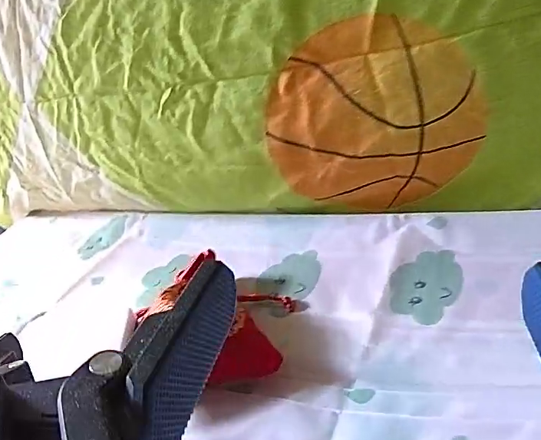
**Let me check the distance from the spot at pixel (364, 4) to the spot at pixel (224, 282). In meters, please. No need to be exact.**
0.20 meters

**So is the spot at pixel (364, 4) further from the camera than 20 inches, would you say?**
No.

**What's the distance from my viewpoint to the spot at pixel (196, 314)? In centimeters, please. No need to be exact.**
10 centimeters, roughly.

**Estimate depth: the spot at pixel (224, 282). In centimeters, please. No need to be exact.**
Its depth is about 12 centimeters.

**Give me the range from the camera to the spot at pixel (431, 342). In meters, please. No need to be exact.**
Approximately 0.23 meters.

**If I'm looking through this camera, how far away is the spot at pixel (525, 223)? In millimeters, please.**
289 millimeters.

